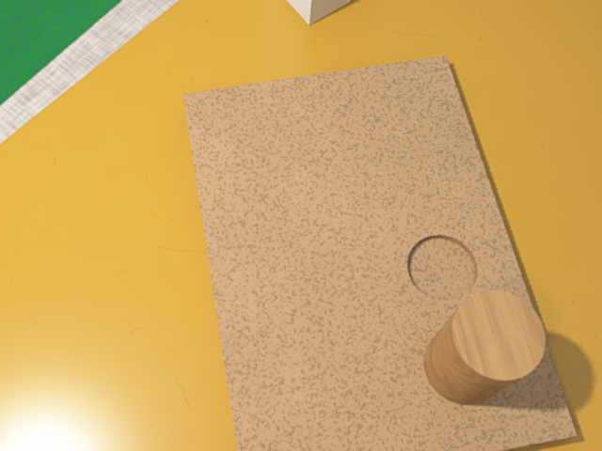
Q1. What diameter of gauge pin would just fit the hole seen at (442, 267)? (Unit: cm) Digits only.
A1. 3.0

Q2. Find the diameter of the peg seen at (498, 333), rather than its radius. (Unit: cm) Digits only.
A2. 3.1

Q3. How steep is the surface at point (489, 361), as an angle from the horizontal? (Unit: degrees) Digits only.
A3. 0

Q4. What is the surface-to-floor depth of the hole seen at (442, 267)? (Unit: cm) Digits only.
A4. 0.4

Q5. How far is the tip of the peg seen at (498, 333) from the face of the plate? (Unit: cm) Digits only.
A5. 4.7

